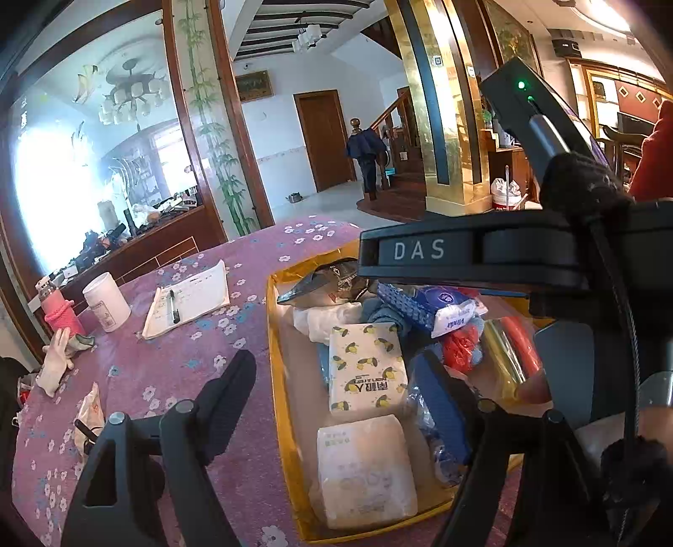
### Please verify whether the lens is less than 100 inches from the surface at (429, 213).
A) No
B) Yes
B)

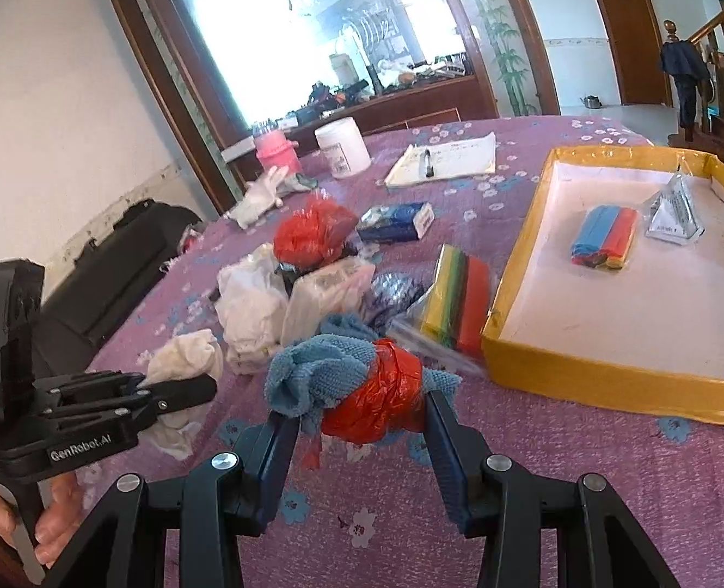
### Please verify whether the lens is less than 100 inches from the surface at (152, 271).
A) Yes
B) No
A)

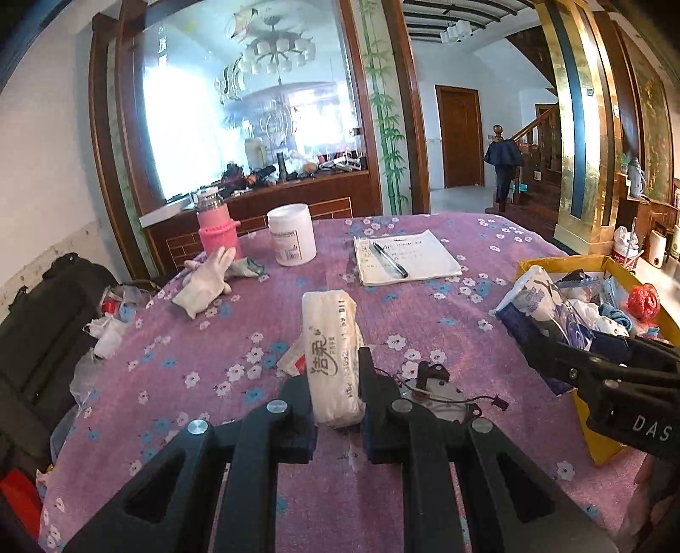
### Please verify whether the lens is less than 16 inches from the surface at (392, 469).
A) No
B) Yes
B)

